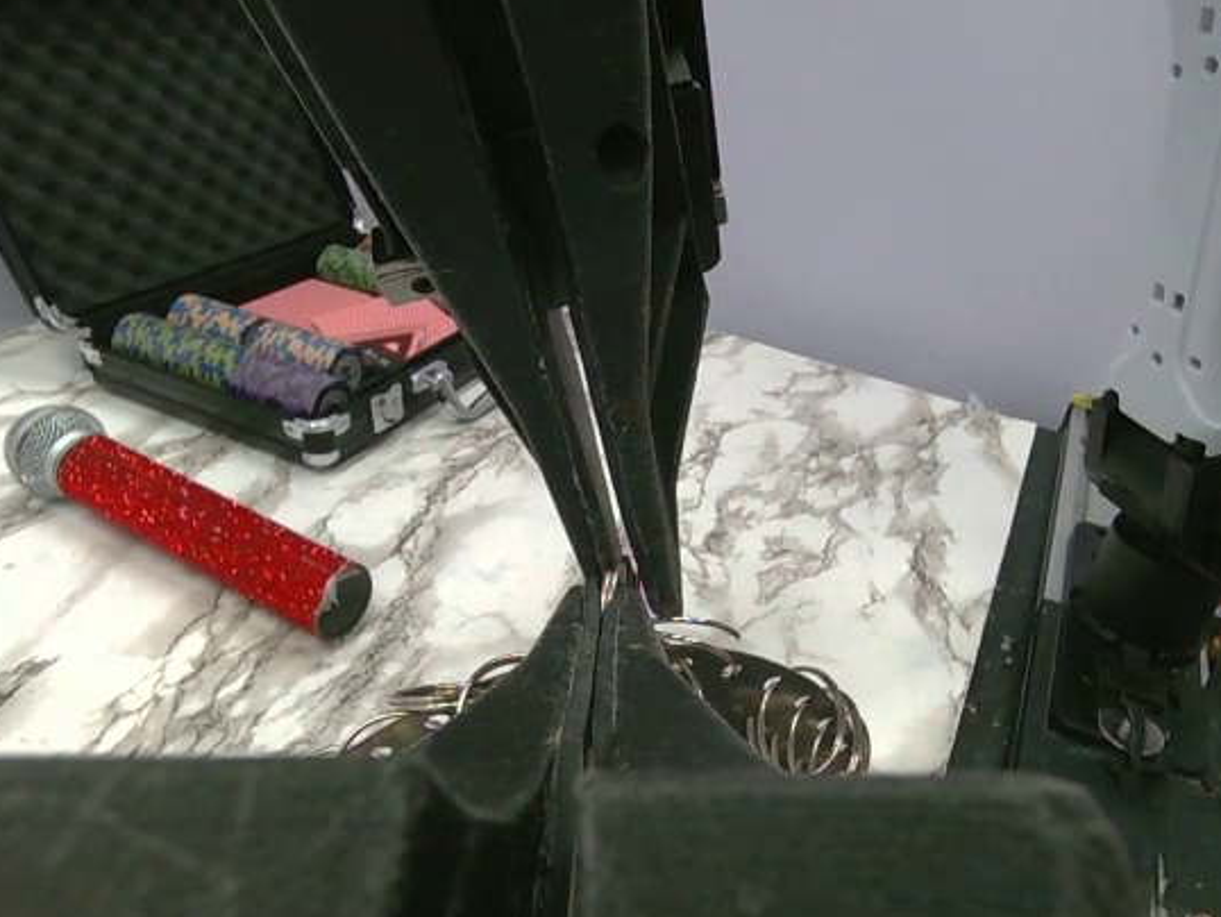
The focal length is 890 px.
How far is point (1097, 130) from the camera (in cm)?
63.8
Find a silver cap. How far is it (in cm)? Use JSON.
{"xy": [39, 439], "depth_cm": 46.6}
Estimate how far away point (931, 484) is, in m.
0.609
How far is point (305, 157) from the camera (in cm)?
76.1
